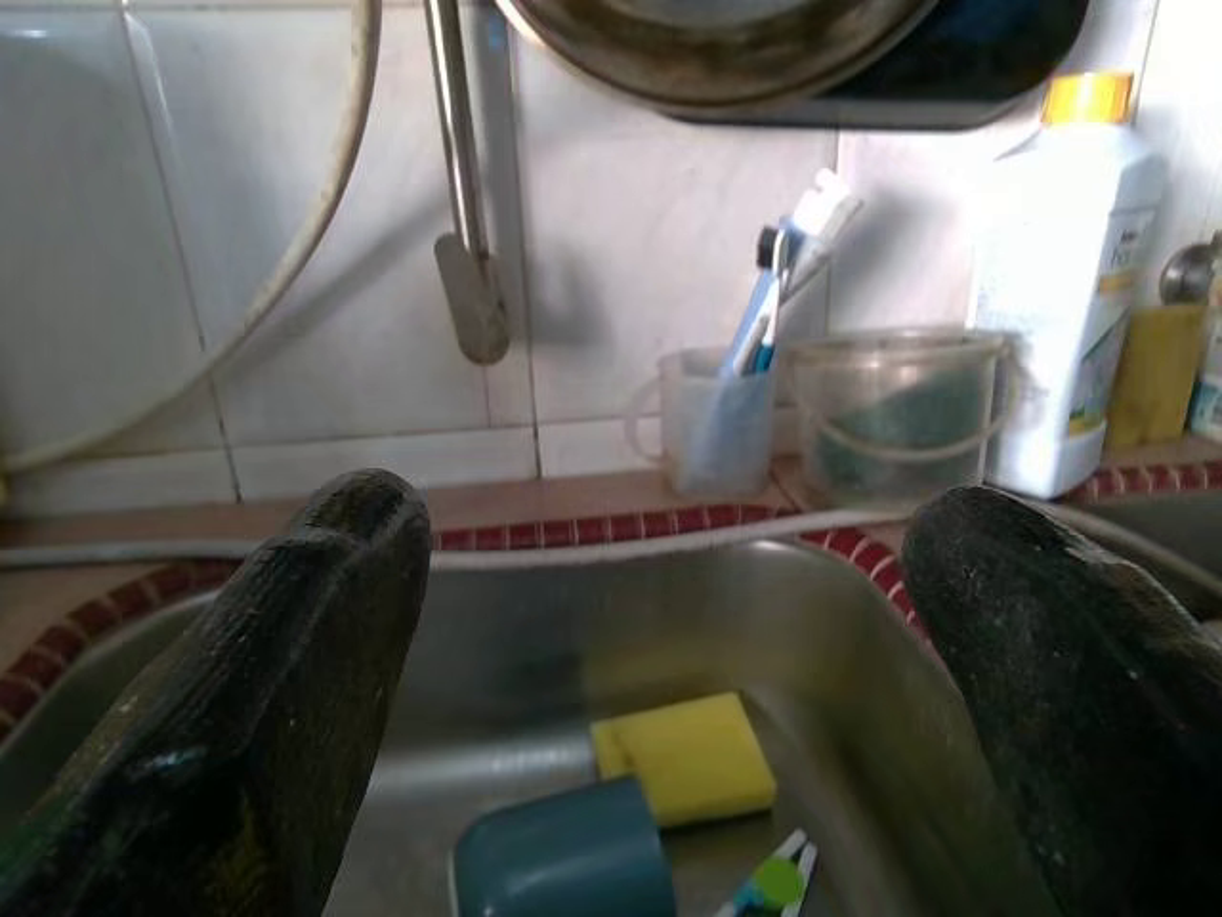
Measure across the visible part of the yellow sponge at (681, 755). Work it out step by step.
Real size ≈ 6.3 cm
Opposite edges: (671, 707), (696, 819)
Size in the image = √((696 − 671)² + (819 − 707)²) = 115 px
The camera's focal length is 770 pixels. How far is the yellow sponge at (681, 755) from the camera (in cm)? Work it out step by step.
Distance from the camera = focal length × real size ÷ size in the image = 770 × 6.3 ÷ 115 = 42.2 cm
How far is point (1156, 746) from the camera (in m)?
0.061
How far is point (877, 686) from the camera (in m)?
0.376
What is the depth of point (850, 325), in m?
0.490
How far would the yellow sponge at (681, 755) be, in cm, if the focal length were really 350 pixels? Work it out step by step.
Distance from the camera = focal length × real size ÷ size in the image = 350 × 6.3 ÷ 115 = 19.2 cm
